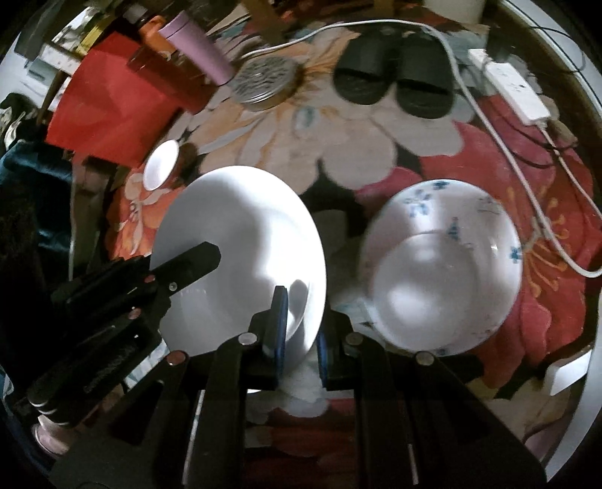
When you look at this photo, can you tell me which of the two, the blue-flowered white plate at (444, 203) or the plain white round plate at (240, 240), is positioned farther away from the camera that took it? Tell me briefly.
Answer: The blue-flowered white plate is the more distant one.
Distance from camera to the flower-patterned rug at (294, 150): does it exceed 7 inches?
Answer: yes
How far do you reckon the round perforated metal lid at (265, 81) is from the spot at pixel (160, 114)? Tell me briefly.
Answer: About 11.3 inches.
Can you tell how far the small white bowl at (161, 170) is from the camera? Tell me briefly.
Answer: Roughly 16.9 inches from the viewpoint.
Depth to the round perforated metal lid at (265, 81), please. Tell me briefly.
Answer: About 13.6 inches from the camera.
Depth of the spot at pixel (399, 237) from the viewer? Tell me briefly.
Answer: Estimated at 9.5 inches.
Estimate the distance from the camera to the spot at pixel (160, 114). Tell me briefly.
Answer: Depth: 16.9 inches.
